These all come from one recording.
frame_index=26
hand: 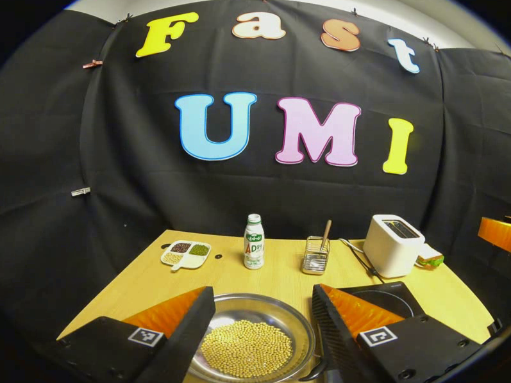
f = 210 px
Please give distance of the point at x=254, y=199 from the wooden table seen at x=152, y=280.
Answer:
about 53.6 cm
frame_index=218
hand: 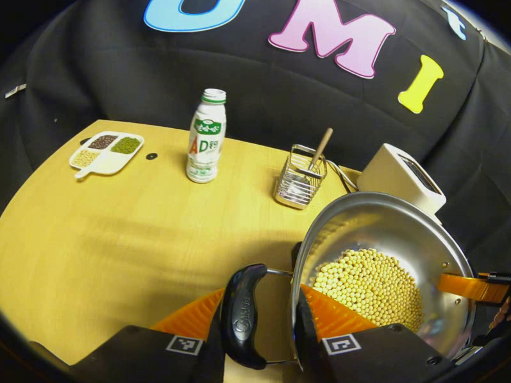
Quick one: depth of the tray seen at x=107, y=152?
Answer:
about 36.7 cm
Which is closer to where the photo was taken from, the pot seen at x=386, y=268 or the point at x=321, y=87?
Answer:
the pot seen at x=386, y=268
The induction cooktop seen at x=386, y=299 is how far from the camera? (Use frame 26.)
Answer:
about 36.2 cm
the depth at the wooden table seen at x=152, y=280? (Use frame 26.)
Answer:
about 51.9 cm
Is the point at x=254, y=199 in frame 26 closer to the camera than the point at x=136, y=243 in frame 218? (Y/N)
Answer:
N
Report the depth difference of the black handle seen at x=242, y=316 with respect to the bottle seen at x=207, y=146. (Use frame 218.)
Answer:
about -25.3 cm
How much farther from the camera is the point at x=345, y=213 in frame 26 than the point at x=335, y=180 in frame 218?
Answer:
30.5 cm
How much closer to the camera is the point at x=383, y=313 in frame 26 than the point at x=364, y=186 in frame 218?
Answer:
41.1 cm
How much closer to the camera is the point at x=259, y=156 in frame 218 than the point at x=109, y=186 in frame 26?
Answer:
25.8 cm
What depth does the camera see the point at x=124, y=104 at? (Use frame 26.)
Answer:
about 72.4 cm
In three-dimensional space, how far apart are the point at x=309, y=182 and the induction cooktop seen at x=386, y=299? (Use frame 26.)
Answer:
about 59.0 cm
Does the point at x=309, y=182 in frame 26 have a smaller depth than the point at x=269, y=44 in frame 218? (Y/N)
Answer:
N
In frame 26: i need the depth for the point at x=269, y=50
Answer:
about 67.9 cm
